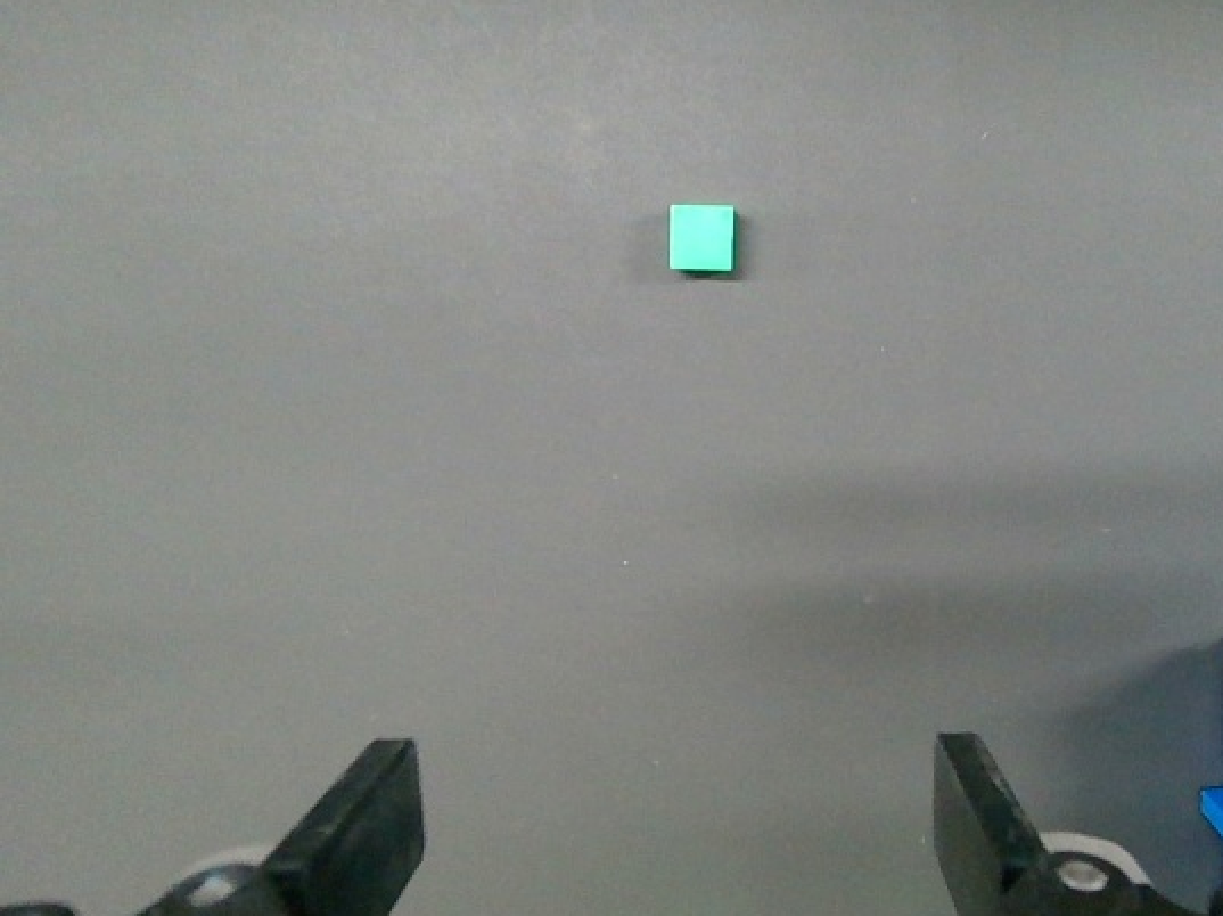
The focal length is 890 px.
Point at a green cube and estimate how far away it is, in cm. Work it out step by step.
Position in the image: (700, 229)
Endpoints: (702, 206), (702, 272)
Size in the image = 272 - 206 = 66 px
Physical size: about 3.7 cm
Distance from the camera = focal length * physical size / size in the image = 890 * 3.7 / 66 = 49.9 cm
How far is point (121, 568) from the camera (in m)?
0.565
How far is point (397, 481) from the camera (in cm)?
55.3
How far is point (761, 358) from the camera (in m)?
0.537
